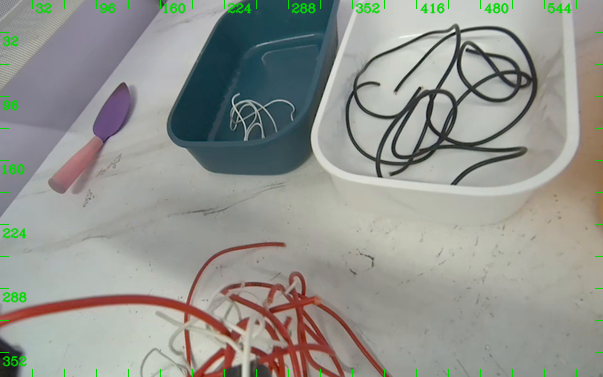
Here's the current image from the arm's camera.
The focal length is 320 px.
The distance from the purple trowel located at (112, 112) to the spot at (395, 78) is 43 centimetres.
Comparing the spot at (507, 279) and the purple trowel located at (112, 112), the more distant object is the purple trowel located at (112, 112).
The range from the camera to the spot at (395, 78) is 37 centimetres.
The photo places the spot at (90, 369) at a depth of 27 centimetres.
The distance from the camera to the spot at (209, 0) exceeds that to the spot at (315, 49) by 18 centimetres.
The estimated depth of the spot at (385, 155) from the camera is 32 centimetres.
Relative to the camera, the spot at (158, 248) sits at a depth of 33 centimetres.
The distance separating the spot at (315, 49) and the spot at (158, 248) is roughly 31 centimetres.
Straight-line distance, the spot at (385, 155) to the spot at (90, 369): 34 centimetres.
